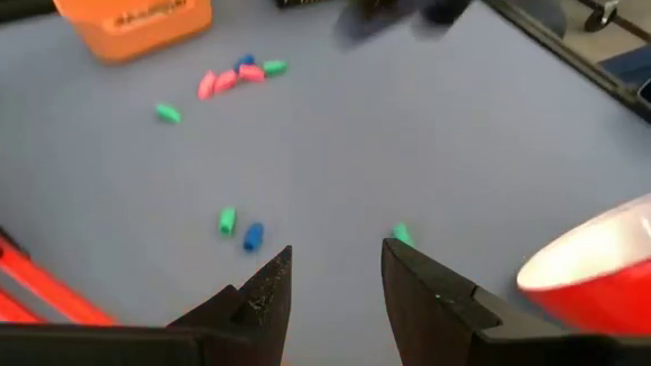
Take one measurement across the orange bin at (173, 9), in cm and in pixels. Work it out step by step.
Real size ~ 13.7 cm
Edges: (74, 25), (209, 25)
Size in the image = 209 - 74 = 135 px
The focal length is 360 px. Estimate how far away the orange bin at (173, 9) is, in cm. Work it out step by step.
Distance from the camera = focal length * real size / size in the image = 360 * 13.7 / 135 = 36.5 cm
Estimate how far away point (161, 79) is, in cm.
37.7
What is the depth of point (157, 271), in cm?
25.8
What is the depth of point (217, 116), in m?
0.343
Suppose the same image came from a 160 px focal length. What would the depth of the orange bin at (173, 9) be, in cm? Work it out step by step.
Distance from the camera = focal length * real size / size in the image = 160 * 13.7 / 135 = 16.2 cm
